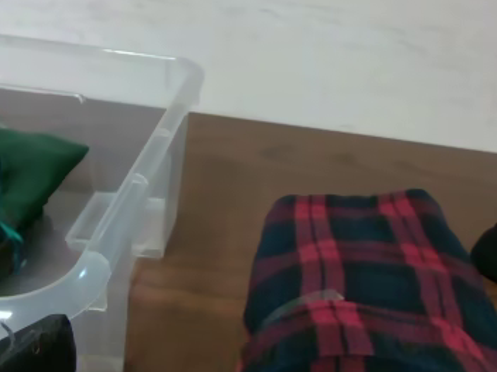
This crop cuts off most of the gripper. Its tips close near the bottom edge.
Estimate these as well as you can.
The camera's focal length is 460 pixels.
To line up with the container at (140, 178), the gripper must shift left.
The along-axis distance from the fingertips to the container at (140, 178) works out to 10.9 cm.
